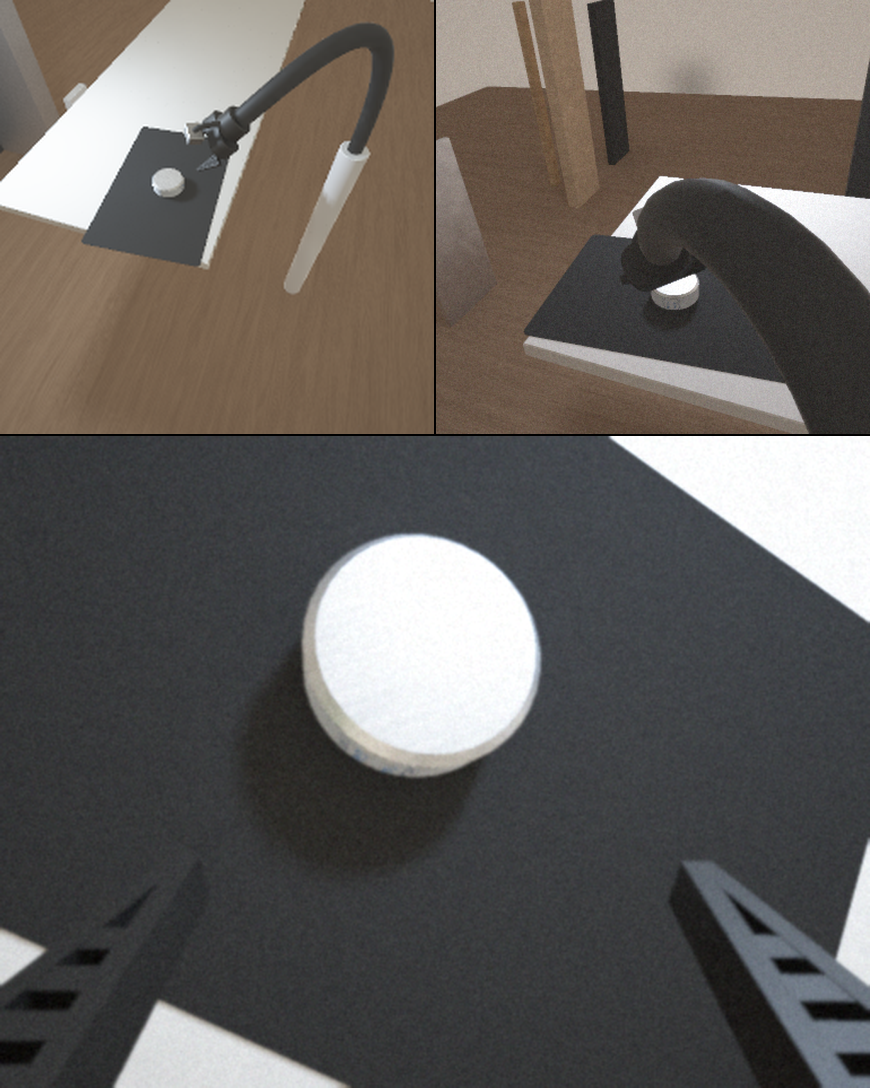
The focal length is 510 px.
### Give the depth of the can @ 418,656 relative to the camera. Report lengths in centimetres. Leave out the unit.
17.2

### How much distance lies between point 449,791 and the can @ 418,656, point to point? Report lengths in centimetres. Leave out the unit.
5.9

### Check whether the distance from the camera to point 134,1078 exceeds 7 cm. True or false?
True

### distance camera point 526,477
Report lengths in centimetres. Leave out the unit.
23.5

